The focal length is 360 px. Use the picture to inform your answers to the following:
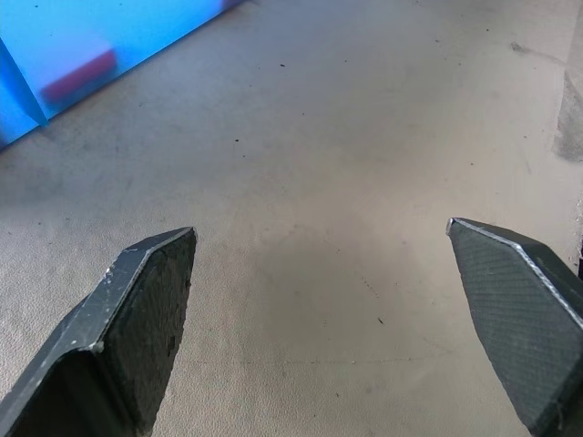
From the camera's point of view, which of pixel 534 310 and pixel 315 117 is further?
pixel 315 117

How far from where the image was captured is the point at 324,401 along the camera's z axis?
3.84 inches

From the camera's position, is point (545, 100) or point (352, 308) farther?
point (545, 100)

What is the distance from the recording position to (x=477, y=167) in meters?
0.149

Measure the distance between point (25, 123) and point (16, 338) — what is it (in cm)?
7.5

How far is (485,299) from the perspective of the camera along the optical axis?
83 millimetres

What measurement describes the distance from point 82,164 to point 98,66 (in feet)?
0.139

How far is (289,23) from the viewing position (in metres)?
0.176

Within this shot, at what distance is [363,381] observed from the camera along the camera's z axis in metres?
0.102

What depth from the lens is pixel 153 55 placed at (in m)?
0.150

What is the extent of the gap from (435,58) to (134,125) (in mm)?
148

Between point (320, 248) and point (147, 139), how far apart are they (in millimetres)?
72

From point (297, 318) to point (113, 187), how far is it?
0.237 ft

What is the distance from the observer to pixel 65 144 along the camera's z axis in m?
0.122

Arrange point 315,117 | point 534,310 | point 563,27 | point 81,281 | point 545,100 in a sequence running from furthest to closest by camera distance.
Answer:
point 563,27 > point 545,100 > point 315,117 > point 81,281 > point 534,310

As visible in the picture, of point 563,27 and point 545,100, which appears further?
point 563,27

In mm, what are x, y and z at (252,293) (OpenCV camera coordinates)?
(-12, 22, 108)

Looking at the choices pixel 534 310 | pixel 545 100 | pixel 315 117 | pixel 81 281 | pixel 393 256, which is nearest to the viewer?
pixel 534 310

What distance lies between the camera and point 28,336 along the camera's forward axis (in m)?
0.092

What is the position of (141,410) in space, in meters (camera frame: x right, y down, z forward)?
(-0.028, 0.035, 0.066)

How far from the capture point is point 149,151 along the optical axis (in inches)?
4.95

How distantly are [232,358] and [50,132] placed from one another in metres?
0.099

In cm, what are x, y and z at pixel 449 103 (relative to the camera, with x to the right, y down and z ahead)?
(7.2, -5.4, 16.7)
